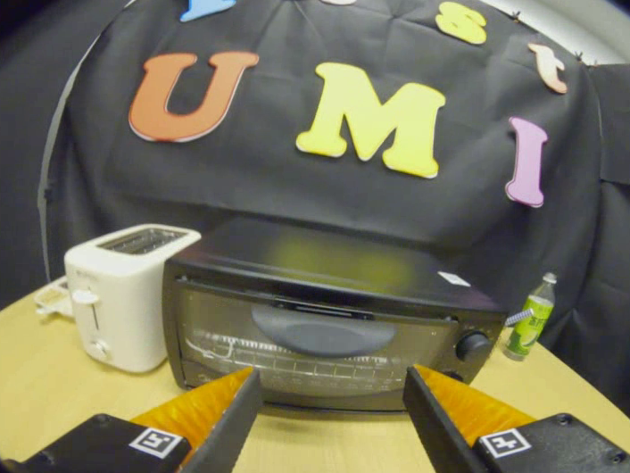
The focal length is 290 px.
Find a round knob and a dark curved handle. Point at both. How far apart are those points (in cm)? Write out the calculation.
Round knob: pixel (472, 345), depth ≈ 22.4 cm
Dark curved handle: pixel (322, 331), depth ≈ 21.5 cm
Gap across the image ≈ 12.9 cm
Depth gap = 22.4 − 21.5 = 0.9 cm
Total distance = √(gap across the image² + depth gap²) = √(12.9² + 0.9²) = 12.9 cm
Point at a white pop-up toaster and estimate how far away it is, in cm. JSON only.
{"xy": [122, 293], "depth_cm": 22.9}
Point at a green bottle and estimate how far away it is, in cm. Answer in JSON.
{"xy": [534, 323], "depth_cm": 45.4}
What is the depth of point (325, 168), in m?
0.635
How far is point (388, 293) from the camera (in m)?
0.223
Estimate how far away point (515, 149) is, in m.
0.679
